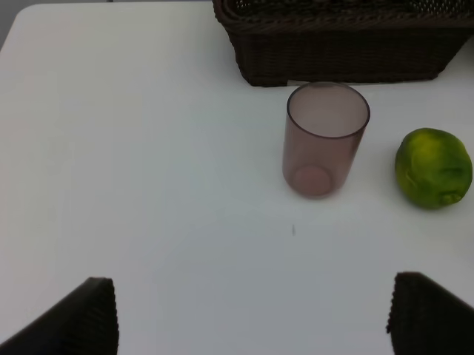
Were the mauve cup seen at (328, 115) moved across to the gripper's other side, would it appear left of the gripper in the image? yes
If you number the objects in this photo along a horizontal line so that the mauve cup seen at (328, 115) gets a larger number than the green fruit seen at (433, 166), do you start counting from the left or right? right
For the green fruit seen at (433, 166) to switch to the other side of the gripper, must it move left or right in the camera's view? left
